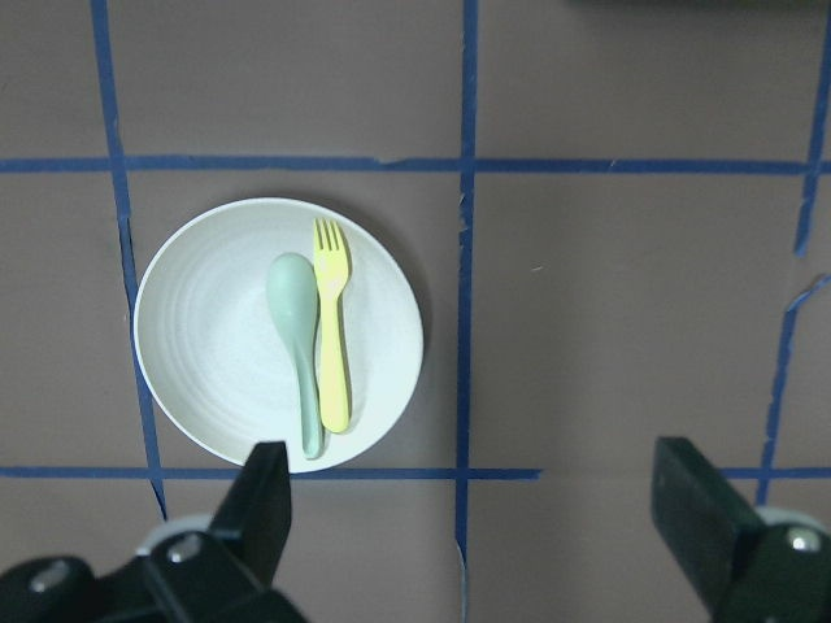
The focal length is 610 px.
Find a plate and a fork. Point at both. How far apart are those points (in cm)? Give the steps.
Plate: pixel (214, 364), depth ≈ 44.7 cm
Fork: pixel (330, 245), depth ≈ 41.9 cm
Difference in the image plane ≈ 12.3 cm
Depth difference = 44.7 − 41.9 = 2.8 cm
Total distance = √(difference in the image plane² + depth difference²) = √(12.3² + 2.8²) = 12.6 cm
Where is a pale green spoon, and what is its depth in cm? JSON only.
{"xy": [290, 282], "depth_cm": 42.1}
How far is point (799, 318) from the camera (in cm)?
44.4
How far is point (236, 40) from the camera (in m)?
0.39
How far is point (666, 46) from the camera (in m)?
0.40
